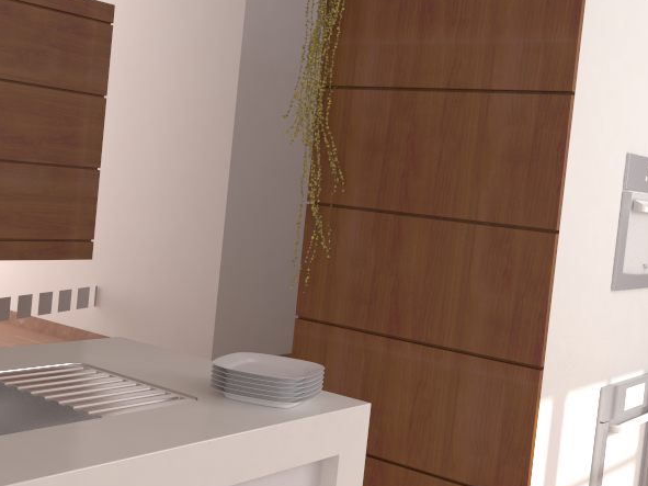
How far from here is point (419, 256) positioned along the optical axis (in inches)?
123

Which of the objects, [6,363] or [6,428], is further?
[6,363]

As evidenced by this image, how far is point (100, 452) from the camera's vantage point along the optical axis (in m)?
1.60

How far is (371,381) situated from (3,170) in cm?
191

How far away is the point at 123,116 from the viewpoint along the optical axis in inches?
251

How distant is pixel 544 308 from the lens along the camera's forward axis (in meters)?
2.88

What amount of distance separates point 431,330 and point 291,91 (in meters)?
3.42

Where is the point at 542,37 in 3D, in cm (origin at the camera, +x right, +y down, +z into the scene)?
(64, -60, 288)

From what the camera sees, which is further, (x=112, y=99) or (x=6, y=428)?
(x=112, y=99)

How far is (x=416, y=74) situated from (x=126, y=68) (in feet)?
12.0

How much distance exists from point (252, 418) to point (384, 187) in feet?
4.60

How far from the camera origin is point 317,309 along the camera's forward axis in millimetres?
3342

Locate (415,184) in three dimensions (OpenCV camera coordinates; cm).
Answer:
(29, -19, 312)

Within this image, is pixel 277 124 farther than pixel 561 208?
Yes

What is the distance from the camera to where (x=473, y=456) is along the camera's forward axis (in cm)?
300

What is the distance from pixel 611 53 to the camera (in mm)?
3039

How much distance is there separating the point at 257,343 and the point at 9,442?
4674mm

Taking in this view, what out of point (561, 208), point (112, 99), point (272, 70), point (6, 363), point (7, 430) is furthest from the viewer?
point (112, 99)

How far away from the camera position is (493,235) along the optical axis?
9.74 feet

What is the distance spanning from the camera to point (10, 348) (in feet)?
7.69

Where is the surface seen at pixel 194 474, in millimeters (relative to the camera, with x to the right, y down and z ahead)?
(-231, 412, 1730)

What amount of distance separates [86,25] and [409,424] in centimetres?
240

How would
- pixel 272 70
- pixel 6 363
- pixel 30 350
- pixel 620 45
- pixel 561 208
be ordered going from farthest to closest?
pixel 272 70 > pixel 620 45 > pixel 561 208 > pixel 30 350 > pixel 6 363
